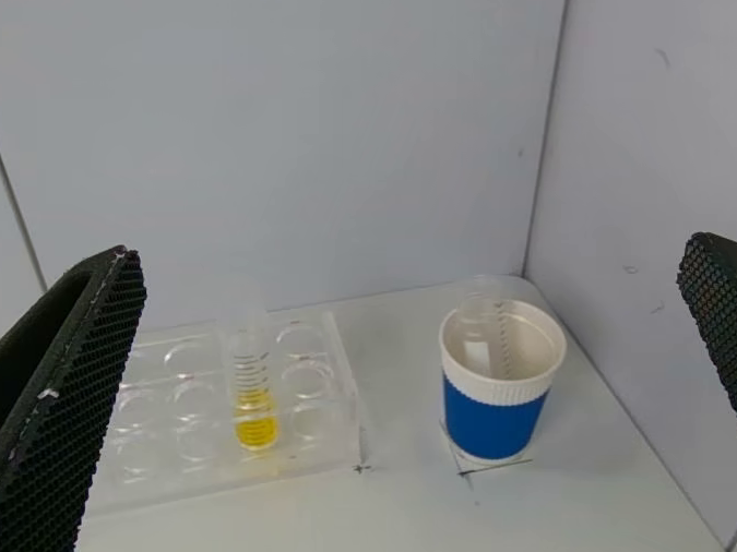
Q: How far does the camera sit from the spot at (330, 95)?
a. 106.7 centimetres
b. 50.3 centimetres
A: b
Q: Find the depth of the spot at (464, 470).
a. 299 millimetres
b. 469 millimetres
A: b
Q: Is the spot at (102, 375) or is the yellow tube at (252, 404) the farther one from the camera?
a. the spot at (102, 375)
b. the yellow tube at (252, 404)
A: b
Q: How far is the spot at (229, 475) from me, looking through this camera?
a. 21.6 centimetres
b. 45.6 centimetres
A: b
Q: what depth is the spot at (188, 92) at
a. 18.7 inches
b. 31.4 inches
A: a
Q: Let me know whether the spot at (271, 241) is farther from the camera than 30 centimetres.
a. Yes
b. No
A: a
